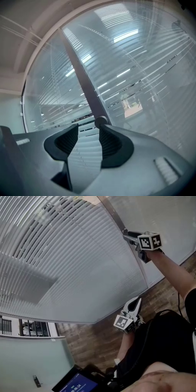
How far away from the viewer does the small round knob at (100, 121) sit?
A) 2.9 centimetres
B) 1.4 centimetres
C) 6.1 centimetres
D) 13.0 centimetres
D
Depth reading at the surface at (74, 134)?
A) 7.9 centimetres
B) 5.0 centimetres
A
The surface at (78, 60) — depth?
A) 17.4 centimetres
B) 9.7 centimetres
A
Estimate how far the small round knob at (100, 121) lies from the surface at (82, 84) in the physical scene.
A) 11.5 centimetres
B) 23.8 centimetres
C) 16.5 centimetres
A
I'd like the distance from the camera to the surface at (92, 106).
A) 15.1 centimetres
B) 8.2 centimetres
A
how far away is the surface at (72, 142) from the camera in this shot
A) 28.5 centimetres
B) 14.2 centimetres
C) 7.1 centimetres
C
